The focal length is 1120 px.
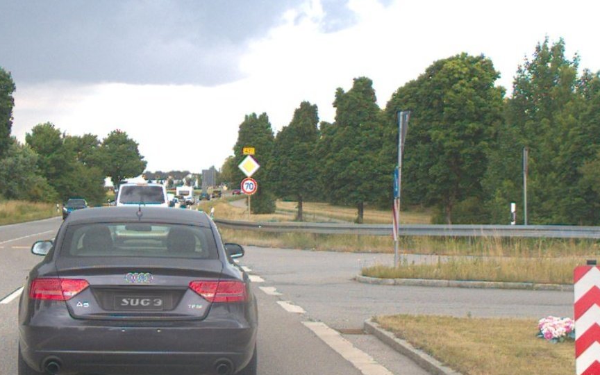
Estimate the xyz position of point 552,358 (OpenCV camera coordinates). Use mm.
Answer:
(2225, 1449, 10292)

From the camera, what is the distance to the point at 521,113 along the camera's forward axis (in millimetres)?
54929

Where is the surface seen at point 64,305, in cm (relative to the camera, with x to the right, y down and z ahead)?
(-162, 78, 760)

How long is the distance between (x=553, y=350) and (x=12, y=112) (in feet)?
196

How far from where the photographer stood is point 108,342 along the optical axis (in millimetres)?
7474

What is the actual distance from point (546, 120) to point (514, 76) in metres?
3.97

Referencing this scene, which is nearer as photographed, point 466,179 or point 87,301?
point 87,301

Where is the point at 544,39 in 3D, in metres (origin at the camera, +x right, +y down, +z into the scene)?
(11.79, -6.85, 56.39)

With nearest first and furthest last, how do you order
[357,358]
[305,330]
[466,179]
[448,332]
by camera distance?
[357,358], [448,332], [305,330], [466,179]

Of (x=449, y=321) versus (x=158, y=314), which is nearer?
(x=158, y=314)

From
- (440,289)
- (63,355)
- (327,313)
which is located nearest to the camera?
(63,355)

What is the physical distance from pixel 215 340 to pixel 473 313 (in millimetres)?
8054

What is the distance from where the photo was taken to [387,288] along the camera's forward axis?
64.7 feet

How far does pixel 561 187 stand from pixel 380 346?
40.4 m

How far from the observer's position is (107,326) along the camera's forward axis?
7.58m

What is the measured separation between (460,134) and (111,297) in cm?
5420

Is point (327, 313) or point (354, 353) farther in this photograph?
point (327, 313)

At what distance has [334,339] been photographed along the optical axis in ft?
40.3

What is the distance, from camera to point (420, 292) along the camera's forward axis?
18.8 metres

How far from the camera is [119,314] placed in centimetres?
761

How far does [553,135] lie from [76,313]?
4581 centimetres

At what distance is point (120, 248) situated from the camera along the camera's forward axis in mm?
7989

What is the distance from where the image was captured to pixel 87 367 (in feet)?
24.7
